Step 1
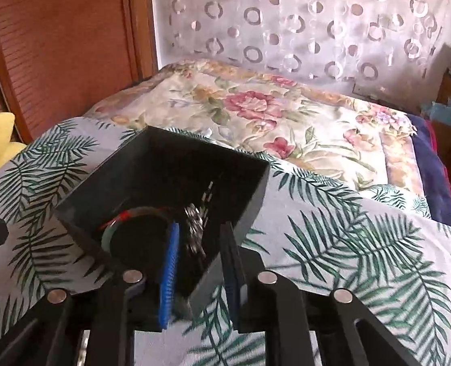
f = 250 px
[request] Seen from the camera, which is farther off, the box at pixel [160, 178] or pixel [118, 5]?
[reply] pixel [118, 5]
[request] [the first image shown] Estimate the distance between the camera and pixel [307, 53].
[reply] 163.1 cm
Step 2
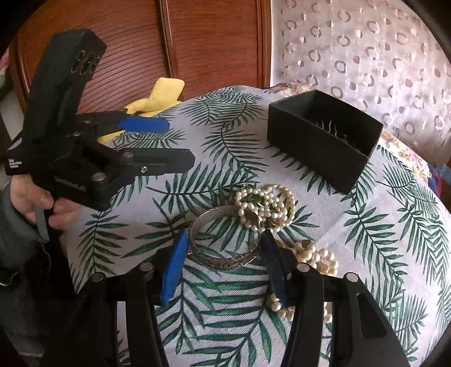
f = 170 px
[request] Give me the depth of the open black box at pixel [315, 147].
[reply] 16.2 cm
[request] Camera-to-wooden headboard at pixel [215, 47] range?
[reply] 74.6 cm
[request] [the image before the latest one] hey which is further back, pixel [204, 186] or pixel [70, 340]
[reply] pixel [204, 186]
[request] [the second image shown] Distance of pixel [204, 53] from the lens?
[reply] 73.6 cm
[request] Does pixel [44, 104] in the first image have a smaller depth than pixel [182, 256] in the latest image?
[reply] no
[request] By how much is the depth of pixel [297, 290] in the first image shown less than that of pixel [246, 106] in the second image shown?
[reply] 22.6 cm
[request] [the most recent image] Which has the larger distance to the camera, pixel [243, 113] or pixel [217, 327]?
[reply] pixel [243, 113]
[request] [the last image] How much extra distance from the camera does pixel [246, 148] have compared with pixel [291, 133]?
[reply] 4.0 cm
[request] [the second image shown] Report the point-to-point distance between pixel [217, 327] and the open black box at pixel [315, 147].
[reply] 18.8 cm
